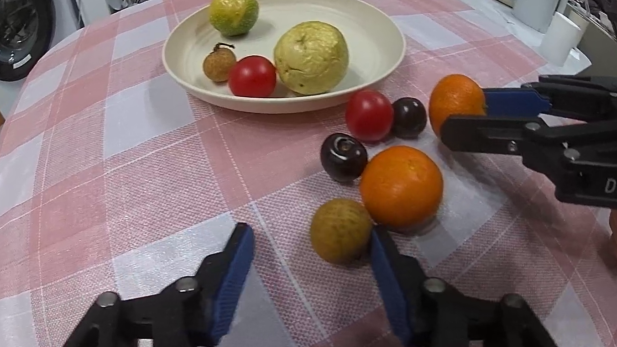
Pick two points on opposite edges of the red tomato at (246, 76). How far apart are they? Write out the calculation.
Actual span ≈ 3.1 cm
Endpoints: (228, 76), (276, 76)
Span in pixels = 276 − 228 = 48 px
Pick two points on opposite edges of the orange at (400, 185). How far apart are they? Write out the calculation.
Actual span ≈ 3.9 cm
Endpoints: (383, 150), (420, 224)
Span in pixels = √((420 − 383)² + (224 − 150)²) = 83 px
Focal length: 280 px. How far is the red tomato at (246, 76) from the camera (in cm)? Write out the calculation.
Distance from the camera = focal length × actual span ÷ span in pixels = 280 × 3.1 ÷ 48 = 18.1 cm
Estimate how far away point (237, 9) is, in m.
0.21
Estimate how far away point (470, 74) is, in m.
0.23
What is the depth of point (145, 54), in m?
0.24
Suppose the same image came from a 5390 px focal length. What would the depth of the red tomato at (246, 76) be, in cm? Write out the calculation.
Distance from the camera = focal length × actual span ÷ span in pixels = 5390 × 3.1 ÷ 48 = 348.1 cm
